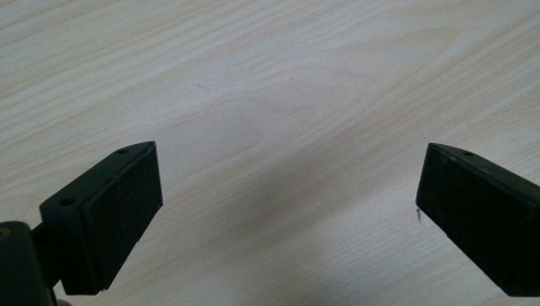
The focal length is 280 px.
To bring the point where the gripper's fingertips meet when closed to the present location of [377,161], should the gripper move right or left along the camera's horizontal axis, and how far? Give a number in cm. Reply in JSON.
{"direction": "right", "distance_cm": 4.9}

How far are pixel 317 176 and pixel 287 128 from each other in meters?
0.03

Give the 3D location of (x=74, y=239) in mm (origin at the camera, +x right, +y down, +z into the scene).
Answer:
(-43, 19, 60)

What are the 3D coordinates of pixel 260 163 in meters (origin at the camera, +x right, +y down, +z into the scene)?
(-0.005, 0.006, 0.151)

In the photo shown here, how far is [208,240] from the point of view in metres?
0.15

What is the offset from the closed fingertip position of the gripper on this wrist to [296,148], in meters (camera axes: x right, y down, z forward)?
(0.004, -0.005, 0.041)

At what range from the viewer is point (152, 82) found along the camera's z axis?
0.16 metres

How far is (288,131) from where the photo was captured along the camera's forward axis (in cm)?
15.3

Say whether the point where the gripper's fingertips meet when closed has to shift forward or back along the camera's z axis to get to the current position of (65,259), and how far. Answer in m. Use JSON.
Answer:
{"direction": "back", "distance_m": 0.050}

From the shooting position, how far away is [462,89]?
0.16m

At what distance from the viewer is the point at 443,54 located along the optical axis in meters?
0.16

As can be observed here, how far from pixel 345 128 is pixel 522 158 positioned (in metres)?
0.10

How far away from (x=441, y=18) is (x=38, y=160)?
243 millimetres

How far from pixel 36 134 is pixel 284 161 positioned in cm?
13.9

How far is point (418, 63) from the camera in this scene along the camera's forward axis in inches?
6.19

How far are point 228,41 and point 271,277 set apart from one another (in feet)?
0.43

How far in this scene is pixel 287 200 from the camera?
0.489 ft

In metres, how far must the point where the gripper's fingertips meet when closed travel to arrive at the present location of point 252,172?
0.04

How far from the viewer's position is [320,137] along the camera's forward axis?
6.01 inches

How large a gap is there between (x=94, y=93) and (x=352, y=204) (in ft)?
0.51

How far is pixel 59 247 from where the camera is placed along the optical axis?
0.200 feet

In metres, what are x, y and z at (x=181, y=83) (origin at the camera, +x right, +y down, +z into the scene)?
(-0.050, -0.039, 0.156)
